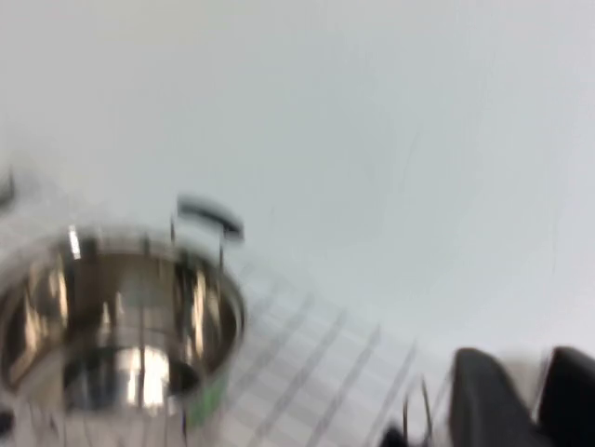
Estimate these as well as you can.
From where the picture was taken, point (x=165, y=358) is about 57.9 cm away.
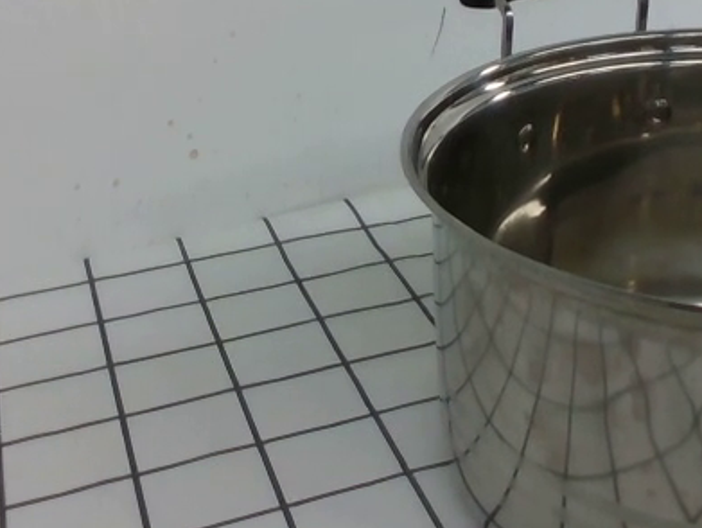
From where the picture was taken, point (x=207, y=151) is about 57.8 cm away.
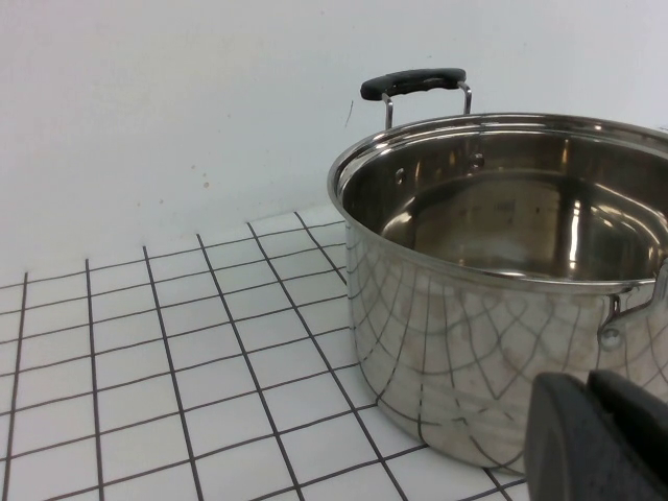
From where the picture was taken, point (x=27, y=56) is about 46.1 cm away.
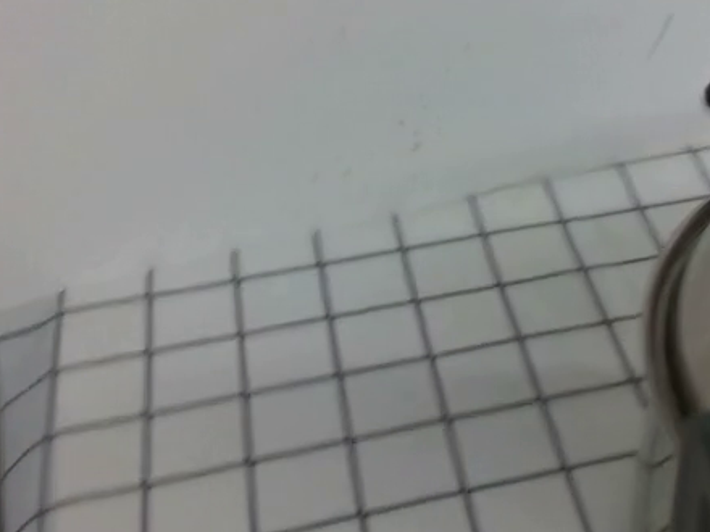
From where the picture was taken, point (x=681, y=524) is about 11.0 cm away.
